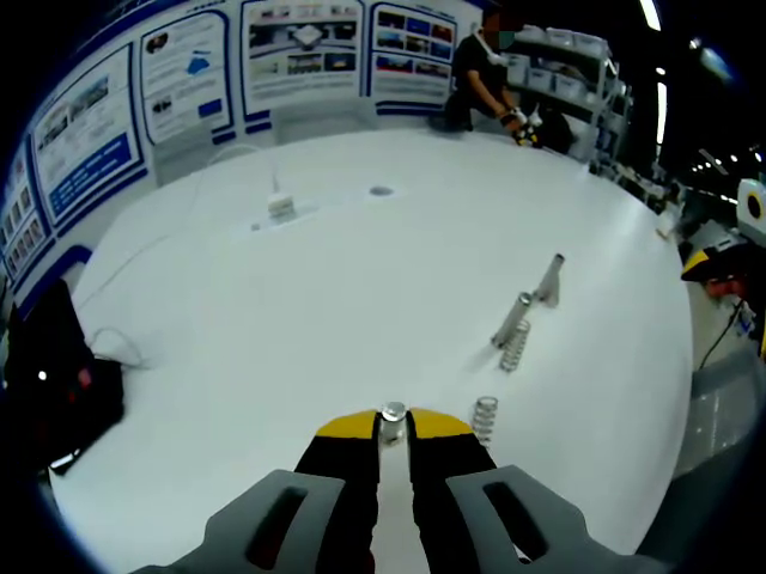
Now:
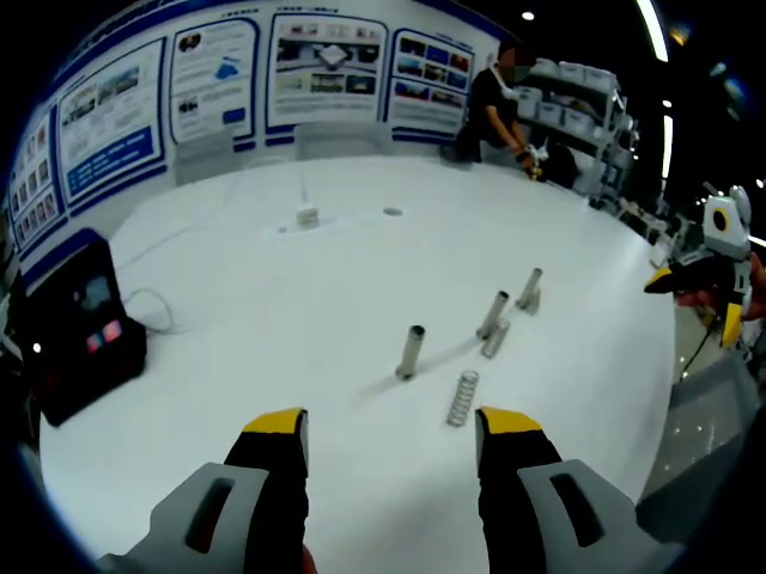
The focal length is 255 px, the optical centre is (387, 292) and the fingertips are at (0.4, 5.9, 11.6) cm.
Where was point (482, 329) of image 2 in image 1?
[499, 336]
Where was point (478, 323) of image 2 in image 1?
[493, 329]
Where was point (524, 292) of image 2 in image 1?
[543, 282]
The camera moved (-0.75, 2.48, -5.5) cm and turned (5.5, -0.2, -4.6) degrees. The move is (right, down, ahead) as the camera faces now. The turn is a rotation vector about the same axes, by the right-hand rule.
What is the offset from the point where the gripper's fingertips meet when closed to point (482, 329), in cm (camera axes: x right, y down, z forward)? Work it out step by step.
Same point in image 1: (499, 336)
Lens distortion: small
Corrected for the turn = (499, 336) rotated by (-5.5, 0.2, 4.6) degrees = (498, 371)
Parallax in y = 371 - 329 = 42 px
Pixels from centre = 371 - 292 = 79 px
Depth = (focal length · move down - pixels from centre · move ahead) / parallax = (255 · 2.48 - 79 · (-5.5)) / 42 = (632.4 - (-434.5)) / 42 = 1066.9 / 42 = 25.4 cm
Right of the camera ≈ 10.2 cm
Down from the camera ≈ 3.9 cm
From the fingertips = (right, down, depth) - fingertips = (10.2, 3.9, 25.4) - (0.4, 5.9, 11.6) = (9.8, -2.0, 13.8) cm
Between the fingers? no
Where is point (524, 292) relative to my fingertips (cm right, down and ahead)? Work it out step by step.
Same point in image 1: (543, 282)
Lens distortion: noticeable, but triangulation still works here
Corrected for the turn = (543, 282) rotated by (-5.5, 0.2, 4.6) degrees = (544, 319)
Parallax in y = 319 - 292 = 27 px
Pixels from centre = 319 - 292 = 27 px
Depth = (focal length · move down - pixels from centre · move ahead) / parallax = (255 · 2.48 - 27 · (-5.5)) / 27 = (632.4 - (-148.5)) / 27 = 780.9 / 27 = 28.9 cm
Right of the camera ≈ 17.4 cm
Down from the camera ≈ -0.1 cm
From the fingertips = (right, down, depth) - fingertips = (17.4, -0.1, 28.9) - (0.4, 5.9, 11.6) = (17.0, -6.0, 17.3) cm
Between the fingers? no
